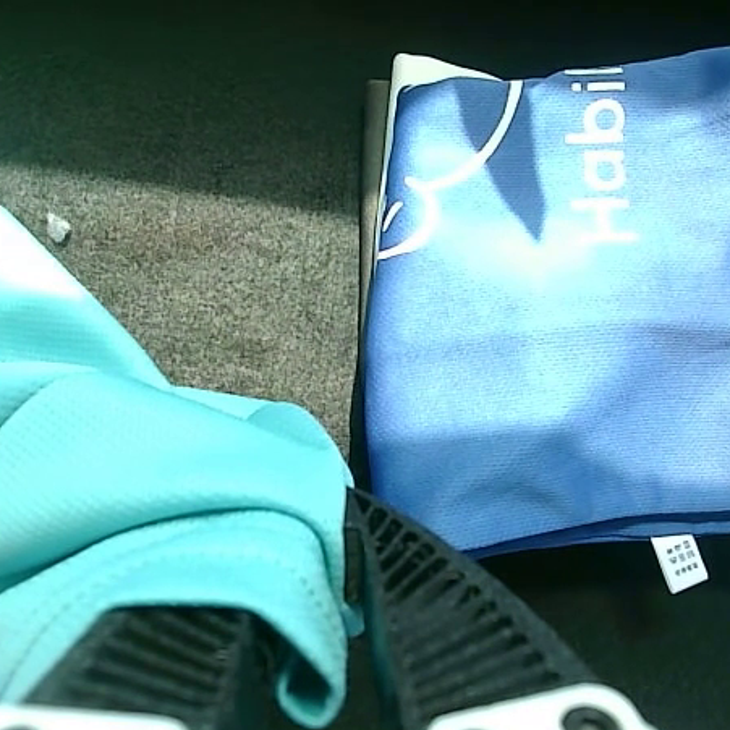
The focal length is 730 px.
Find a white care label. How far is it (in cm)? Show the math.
Location: (680, 564)
Endpoints: (661, 567), (699, 553)
Apparent size = √((699 - 661)² + (567 - 553)²) = 40 px
True size ≈ 1.3 cm
Distance = focal length × true size / apparent size = 730 × 1.3 / 40 = 23.7 cm
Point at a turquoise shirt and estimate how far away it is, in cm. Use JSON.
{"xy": [91, 488], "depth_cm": 11.9}
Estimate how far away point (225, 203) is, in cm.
27.2
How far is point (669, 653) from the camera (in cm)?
26.6
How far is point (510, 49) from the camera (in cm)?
30.9
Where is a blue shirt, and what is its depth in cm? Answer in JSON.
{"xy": [623, 309], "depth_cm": 22.0}
